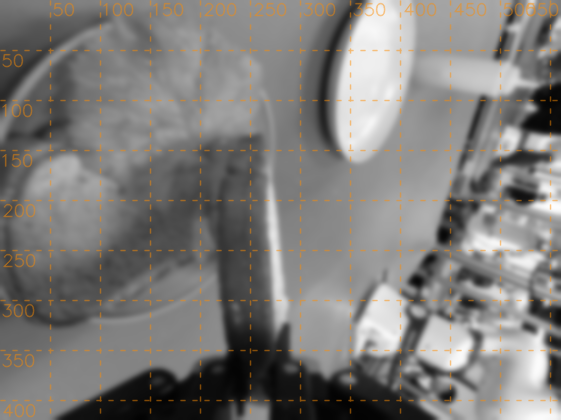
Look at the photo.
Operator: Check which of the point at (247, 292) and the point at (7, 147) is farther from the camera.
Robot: point at (7, 147)
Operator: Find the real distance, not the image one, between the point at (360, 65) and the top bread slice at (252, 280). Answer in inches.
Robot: 14.6
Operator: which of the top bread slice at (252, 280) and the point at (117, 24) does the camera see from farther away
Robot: point at (117, 24)
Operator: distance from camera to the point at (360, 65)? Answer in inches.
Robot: 16.1
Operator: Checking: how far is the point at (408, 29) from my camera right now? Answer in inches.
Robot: 17.5
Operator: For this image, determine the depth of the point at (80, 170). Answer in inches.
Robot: 6.5
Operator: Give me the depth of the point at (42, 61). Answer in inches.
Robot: 6.1
